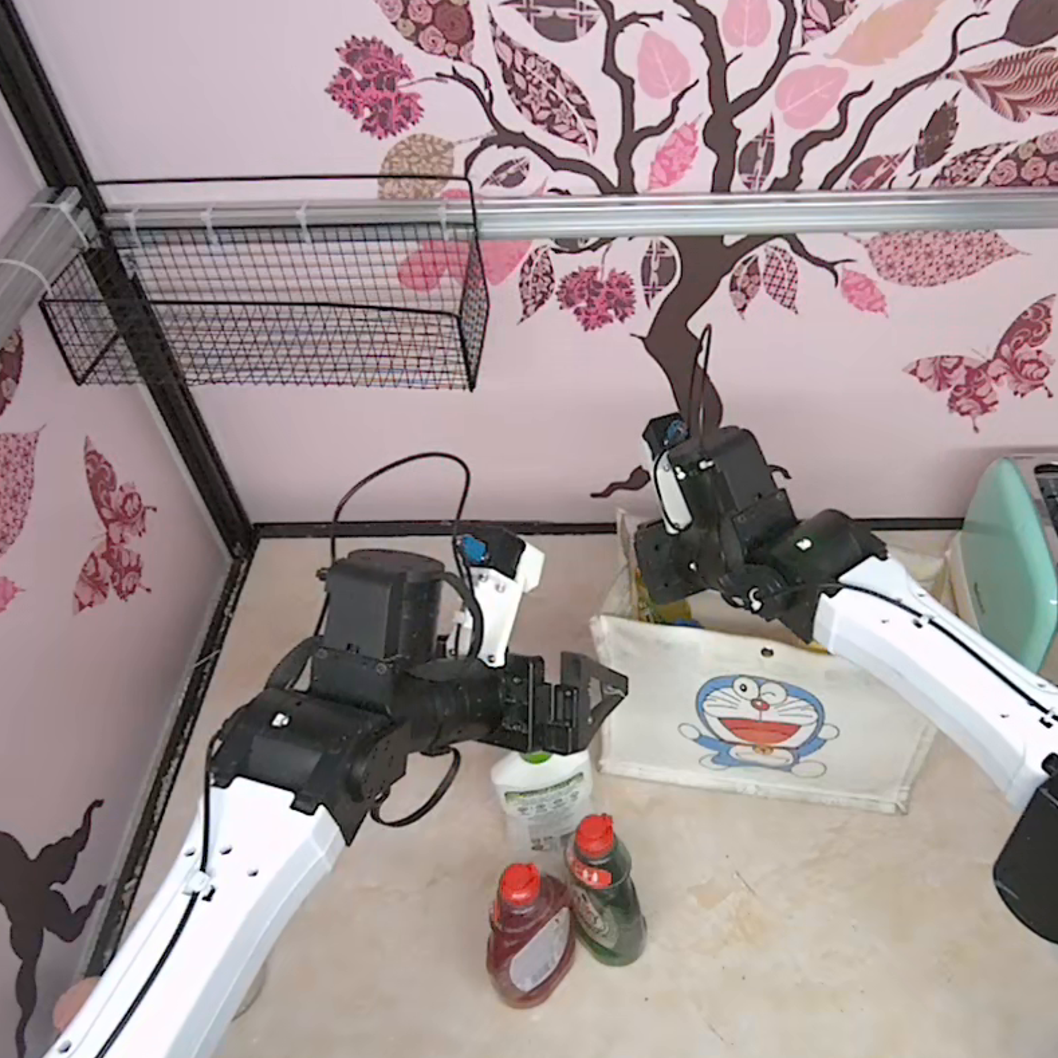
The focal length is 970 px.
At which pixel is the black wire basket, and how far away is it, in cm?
(372, 282), 97.2 cm
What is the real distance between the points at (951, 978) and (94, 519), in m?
0.94
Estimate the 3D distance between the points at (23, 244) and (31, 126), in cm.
10.9
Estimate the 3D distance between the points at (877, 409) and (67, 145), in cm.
87.1
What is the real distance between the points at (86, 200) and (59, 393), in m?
0.20
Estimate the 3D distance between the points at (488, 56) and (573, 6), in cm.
8.7
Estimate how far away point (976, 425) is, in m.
1.20
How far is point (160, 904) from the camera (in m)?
0.45
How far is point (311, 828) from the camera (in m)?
0.48
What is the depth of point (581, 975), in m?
0.88
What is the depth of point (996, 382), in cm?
116.1
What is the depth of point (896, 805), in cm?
98.2
